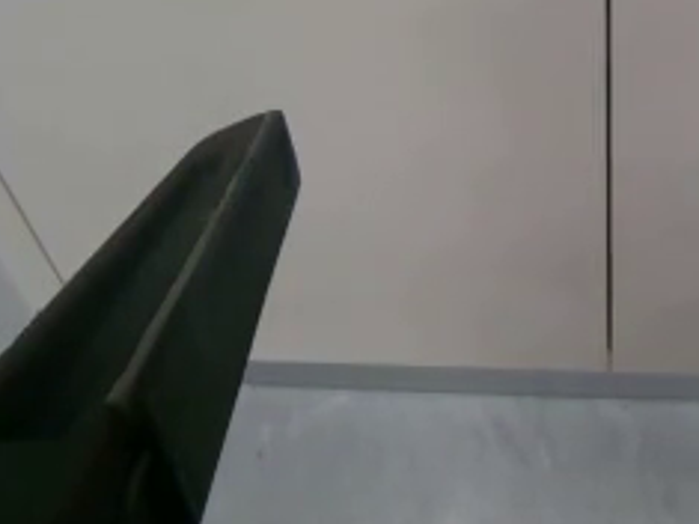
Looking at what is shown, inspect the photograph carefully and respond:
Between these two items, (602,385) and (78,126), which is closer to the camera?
(78,126)

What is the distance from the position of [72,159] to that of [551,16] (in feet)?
1.094

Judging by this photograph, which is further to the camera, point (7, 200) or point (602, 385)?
point (602, 385)

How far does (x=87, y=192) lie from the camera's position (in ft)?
2.346

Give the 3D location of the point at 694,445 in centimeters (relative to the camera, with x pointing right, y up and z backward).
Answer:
(30.5, -16.6, -84.6)

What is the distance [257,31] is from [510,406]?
46.9 centimetres

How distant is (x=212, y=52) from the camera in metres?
0.601

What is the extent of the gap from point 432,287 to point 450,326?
4.9 centimetres

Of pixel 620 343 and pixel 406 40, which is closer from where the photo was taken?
pixel 406 40

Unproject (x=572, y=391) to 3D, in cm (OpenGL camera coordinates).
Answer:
(20.5, -12.1, -89.9)

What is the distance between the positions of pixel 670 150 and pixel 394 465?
0.422 m

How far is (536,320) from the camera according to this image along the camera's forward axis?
2.441 ft

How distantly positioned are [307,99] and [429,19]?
0.101 meters

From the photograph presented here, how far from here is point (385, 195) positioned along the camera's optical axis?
0.669 m

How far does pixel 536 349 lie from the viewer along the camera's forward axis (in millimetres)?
769

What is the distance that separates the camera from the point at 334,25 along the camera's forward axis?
570 millimetres

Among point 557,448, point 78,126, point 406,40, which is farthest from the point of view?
point 557,448

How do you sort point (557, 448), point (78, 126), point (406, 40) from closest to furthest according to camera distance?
1. point (406, 40)
2. point (78, 126)
3. point (557, 448)

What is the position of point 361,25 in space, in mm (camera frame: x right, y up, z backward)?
(7, 135, -566)

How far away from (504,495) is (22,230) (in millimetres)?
430

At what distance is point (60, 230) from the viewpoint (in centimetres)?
75.0

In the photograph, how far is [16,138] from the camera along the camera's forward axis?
0.686 meters

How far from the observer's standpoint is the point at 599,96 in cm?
56.8
